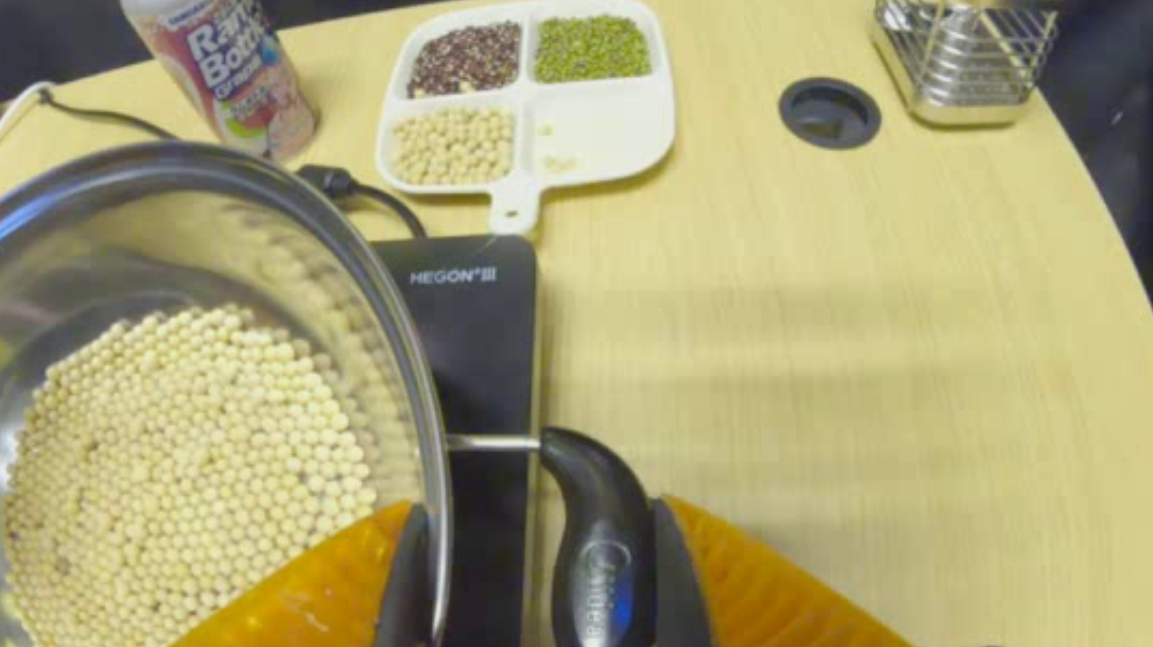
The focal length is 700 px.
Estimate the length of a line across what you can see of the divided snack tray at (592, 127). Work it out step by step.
Real size ~ 16.3 cm
Edge pixels: (380, 132), (673, 101)
Size in the image = sqrt((673 - 380)**2 + (132 - 101)**2) = 295 px
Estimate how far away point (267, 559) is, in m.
0.189
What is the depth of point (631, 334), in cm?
29.0
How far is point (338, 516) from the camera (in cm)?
19.3
